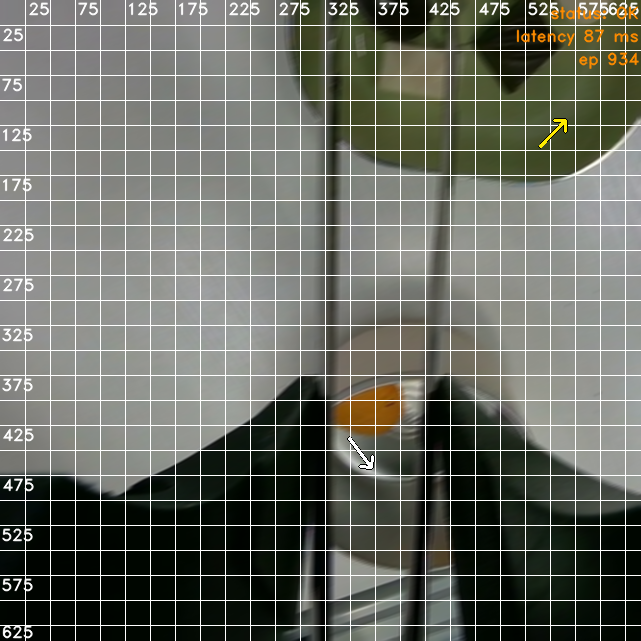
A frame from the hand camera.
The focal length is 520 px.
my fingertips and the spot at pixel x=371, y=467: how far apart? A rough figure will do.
about 176 millimeters

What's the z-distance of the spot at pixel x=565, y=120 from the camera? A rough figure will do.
about 225 millimeters

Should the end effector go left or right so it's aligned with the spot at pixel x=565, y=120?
right

